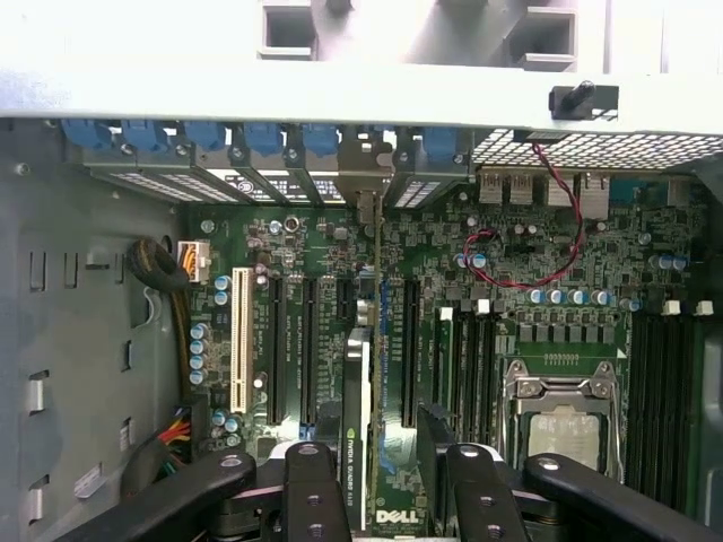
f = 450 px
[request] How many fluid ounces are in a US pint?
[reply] 16 fluid ounces
[request] Where along the depth axis is the green motherboard near [497, 294], counting from the camera? Use inches. Digits only.
[reply] 10.8
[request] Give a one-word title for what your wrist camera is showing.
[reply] Computer
[request] Where along the depth axis is point [60, 84], counting from the camera? Use inches. Digits only.
[reply] 4.7
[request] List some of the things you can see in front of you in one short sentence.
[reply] I can see a circuit board with expansion slots, a graphics card, memory slots, a red and black wire, and black gripper fingers.
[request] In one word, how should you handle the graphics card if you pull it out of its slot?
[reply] Gently
